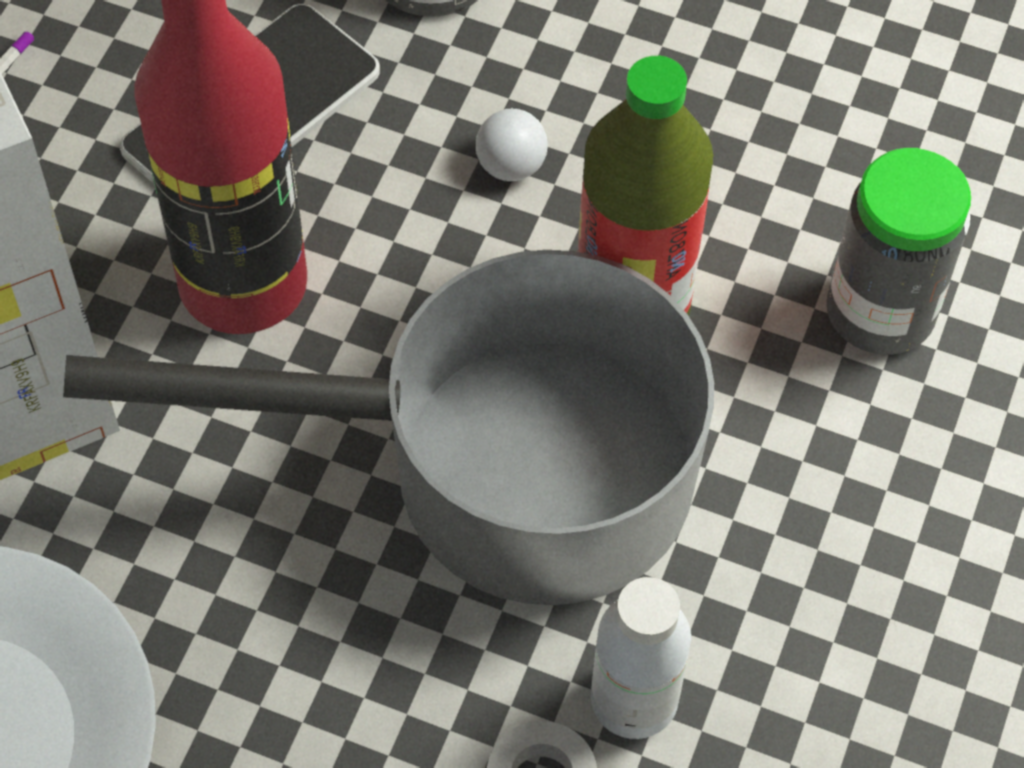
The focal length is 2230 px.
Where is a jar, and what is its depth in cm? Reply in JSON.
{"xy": [898, 250], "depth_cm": 119.5}
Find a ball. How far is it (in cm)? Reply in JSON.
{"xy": [511, 144], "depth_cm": 131.1}
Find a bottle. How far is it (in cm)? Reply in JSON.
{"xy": [648, 181], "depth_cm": 114.9}
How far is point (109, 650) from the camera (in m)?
1.18
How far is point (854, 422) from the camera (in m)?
1.27
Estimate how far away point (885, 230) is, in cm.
118.5
